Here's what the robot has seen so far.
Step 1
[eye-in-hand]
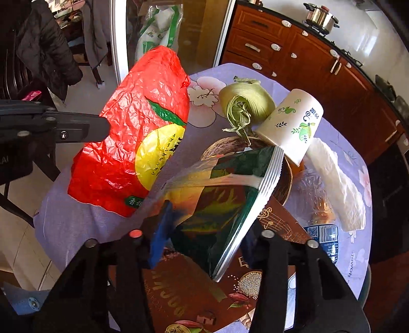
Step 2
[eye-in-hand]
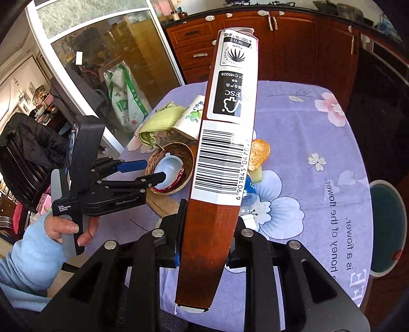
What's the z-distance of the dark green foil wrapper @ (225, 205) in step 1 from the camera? Around 8 centimeters.
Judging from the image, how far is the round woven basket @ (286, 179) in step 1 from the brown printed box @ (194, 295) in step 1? Around 15 centimeters.
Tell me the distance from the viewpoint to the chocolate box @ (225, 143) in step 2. Around 7 centimeters.
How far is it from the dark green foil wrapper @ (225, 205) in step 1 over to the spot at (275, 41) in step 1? Around 124 centimeters.
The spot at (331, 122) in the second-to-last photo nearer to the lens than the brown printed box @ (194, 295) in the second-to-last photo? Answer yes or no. No.
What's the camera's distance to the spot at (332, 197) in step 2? Around 19 centimeters.
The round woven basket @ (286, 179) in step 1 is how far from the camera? Around 16 centimeters.
